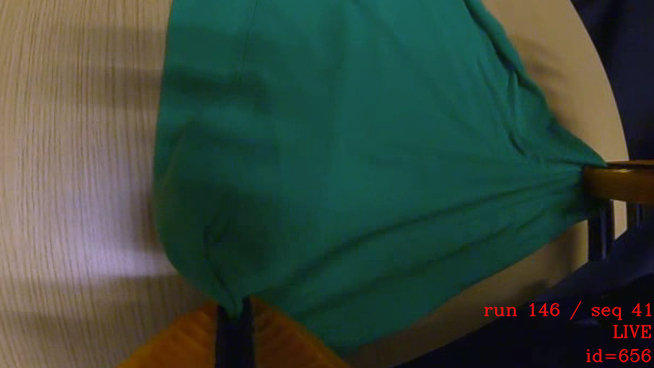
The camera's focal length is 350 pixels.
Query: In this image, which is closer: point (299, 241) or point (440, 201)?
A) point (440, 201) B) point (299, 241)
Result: B
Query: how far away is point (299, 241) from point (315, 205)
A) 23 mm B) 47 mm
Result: A
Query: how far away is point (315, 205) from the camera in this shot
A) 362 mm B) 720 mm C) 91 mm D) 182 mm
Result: D
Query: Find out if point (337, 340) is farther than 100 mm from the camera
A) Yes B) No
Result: A
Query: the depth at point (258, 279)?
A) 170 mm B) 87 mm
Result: A
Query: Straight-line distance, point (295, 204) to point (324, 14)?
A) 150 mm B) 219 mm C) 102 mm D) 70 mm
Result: A
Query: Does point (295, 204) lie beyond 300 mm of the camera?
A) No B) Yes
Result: A
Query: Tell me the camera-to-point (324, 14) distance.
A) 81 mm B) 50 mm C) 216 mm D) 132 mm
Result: C
